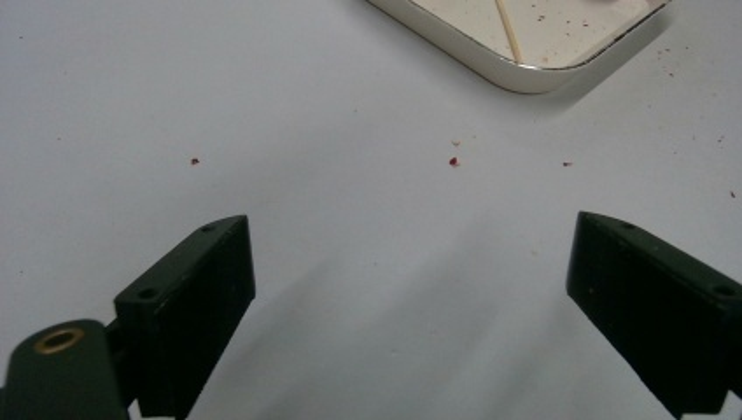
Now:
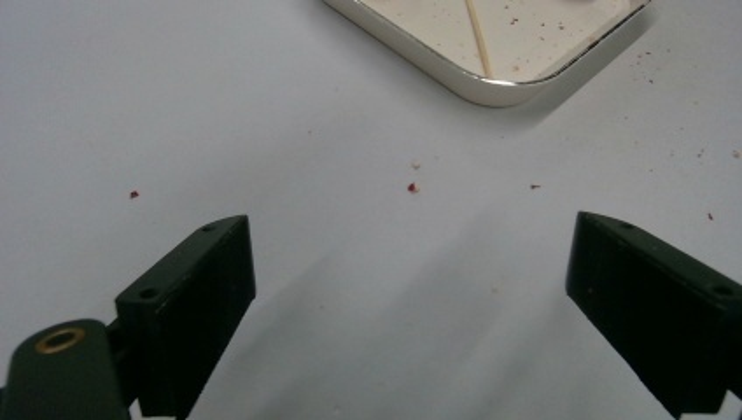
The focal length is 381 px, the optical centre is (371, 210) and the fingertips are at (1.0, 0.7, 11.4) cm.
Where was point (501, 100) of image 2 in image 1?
[532, 86]
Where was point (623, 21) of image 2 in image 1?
[647, 18]
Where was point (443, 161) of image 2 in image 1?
[479, 141]
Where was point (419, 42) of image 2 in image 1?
[454, 29]
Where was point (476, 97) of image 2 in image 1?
[509, 82]
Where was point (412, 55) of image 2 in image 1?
[447, 44]
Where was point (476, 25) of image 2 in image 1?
[505, 21]
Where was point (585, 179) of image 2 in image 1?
[613, 159]
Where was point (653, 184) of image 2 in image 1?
[677, 165]
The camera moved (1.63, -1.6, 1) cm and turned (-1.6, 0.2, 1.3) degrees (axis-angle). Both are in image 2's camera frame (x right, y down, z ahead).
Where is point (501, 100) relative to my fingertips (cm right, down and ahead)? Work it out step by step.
In image 1: (532, 86)
Lens distortion: small
Without the rotation = (532, 86) rotated by (1.6, -0.2, -1.3) degrees = (529, 71)
Shift in y = 71 - 100 = -29 px
Pixels from centre = 71 - 210 = -139 px
Depth = (focal length * move down - pixels from centre * move ahead) / shift = (381 * (-1.6) - (-139) * 1) / (-29) = (-609.6 - (-139)) / (-29) = -470.6 / (-29) = 16.2 cm
Right of the camera = (x - centre x) * depth / focal length = (501 - 371) * 16.2 / 381 = 5.5 cm
Down from the camera = (y - centre y) * depth / focal length = (100 - 210) * 16.2 / 381 = -4.7 cm
Offset = (right, down, depth) - fingertips = (5.5, -4.7, 16.2) - (1.0, 0.7, 11.4) = (4.5, -5.4, 4.8) cm
Between the fingers? no
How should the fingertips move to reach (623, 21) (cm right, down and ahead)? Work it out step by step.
In image 1: (647, 18)
Lens distortion: small
Without the rotation = (647, 18) rotated by (1.6, -0.2, -1.3) degrees = (644, -1)
Shift in y = -1 - 21 = -22 px
Pixels from centre = -1 - 210 = -211 px
Depth = (focal length * move down - pixels from centre * move ahead) / shift = (381 * (-1.6) - (-211) * 1) / (-22) = (-609.6 - (-211)) / (-22) = -398.6 / (-22) = 18.1 cm
Right of the camera ~ 12.1 cm
Down from the camera ~ -9.1 cm
Offset = (right, down, depth) - fingertips = (12.1, -9.1, 18.1) - (1.0, 0.7, 11.4) = (11.1, -9.8, 6.7) cm
Between the fingers? no
